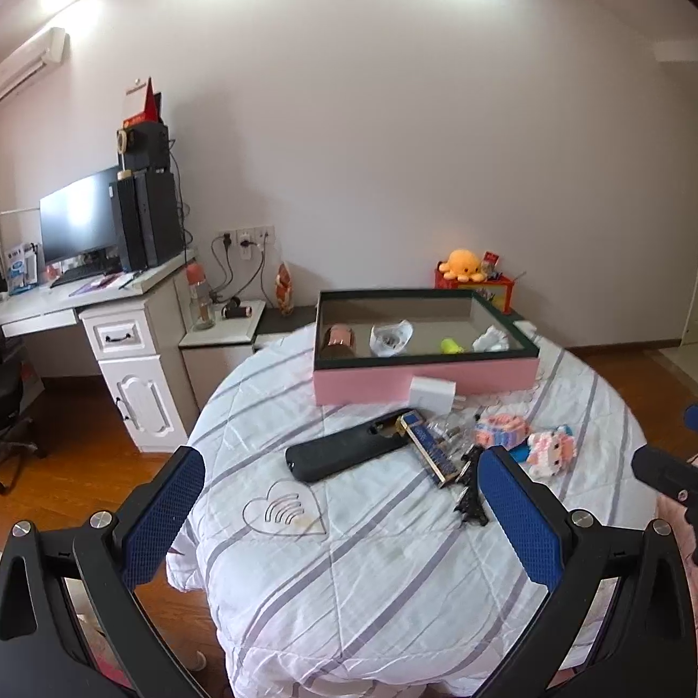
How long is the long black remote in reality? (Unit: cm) Approximately 11 centimeters.
